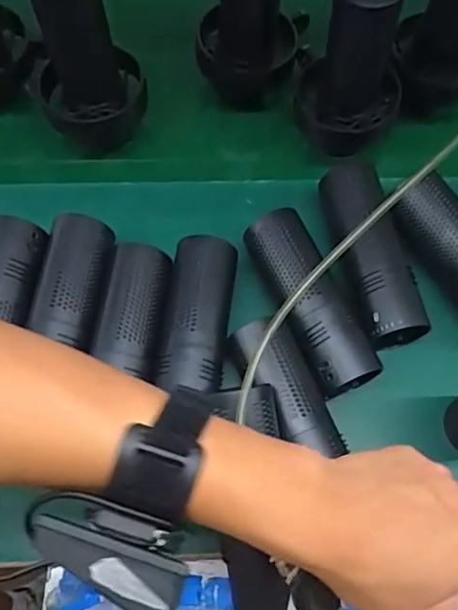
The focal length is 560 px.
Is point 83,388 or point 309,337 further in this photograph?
point 309,337

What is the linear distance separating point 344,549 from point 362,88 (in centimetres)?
44.0

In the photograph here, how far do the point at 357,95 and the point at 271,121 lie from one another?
106 millimetres

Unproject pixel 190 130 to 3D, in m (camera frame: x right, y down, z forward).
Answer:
(-0.040, -0.181, 0.608)

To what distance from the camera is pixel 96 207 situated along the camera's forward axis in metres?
0.54

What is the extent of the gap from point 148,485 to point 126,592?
0.05 meters

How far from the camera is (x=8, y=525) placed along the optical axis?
428mm

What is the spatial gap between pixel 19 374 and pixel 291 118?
1.529 feet

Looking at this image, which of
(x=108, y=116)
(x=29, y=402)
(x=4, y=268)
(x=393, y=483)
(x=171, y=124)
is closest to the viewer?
(x=29, y=402)

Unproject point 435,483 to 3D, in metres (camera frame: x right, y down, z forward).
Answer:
(0.100, 0.086, 0.263)

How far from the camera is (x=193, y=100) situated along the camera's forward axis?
2.004ft

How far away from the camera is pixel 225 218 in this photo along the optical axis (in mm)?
560

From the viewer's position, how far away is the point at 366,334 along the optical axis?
0.45 metres

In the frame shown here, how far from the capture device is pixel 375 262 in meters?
0.48

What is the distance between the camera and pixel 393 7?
1.529ft

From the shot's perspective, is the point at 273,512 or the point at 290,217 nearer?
the point at 273,512

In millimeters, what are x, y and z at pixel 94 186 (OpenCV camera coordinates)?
(-128, -112, 550)

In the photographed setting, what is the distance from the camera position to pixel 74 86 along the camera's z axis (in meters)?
0.59

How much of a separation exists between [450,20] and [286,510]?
0.49 meters

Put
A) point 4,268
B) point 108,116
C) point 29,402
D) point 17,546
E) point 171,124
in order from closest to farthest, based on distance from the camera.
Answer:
1. point 29,402
2. point 17,546
3. point 4,268
4. point 108,116
5. point 171,124

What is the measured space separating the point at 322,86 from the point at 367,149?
7.6 cm

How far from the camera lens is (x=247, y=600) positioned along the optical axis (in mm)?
414
